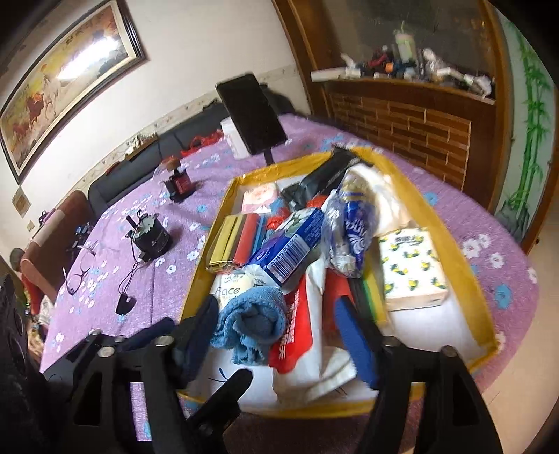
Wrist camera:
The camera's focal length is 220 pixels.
In this image, the depth of the lemon-print tissue pack at <412, 269> is roughly 14.4 cm.
When the stand at <252, 112> and the blue tissue pack at <290, 241> are compared by camera distance, the farther is the stand.
From the viewpoint of this photo, the red-white bag at <297, 328> is 12.6 cm away.
A straight line from the blue tissue pack at <290, 241> to the lemon-print tissue pack at <412, 269> would be 10.1 cm long.
